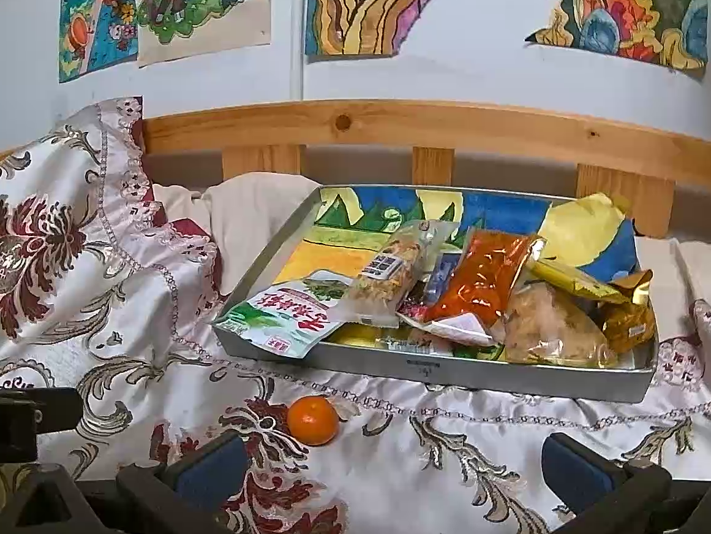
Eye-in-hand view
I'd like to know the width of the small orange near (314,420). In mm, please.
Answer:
About 35 mm.
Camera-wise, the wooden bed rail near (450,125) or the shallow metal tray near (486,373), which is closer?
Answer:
The shallow metal tray is closer.
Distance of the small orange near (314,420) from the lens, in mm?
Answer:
I'd estimate 285 mm.
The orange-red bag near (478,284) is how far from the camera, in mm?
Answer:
Approximately 344 mm.
